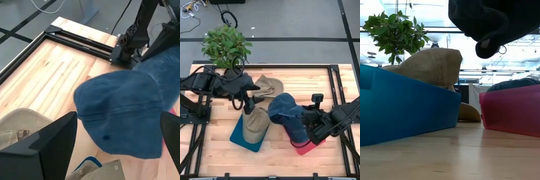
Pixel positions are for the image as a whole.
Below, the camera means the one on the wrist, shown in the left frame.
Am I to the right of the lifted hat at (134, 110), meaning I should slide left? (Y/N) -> N
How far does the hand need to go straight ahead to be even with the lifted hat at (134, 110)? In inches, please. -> Something like 4.0 in.
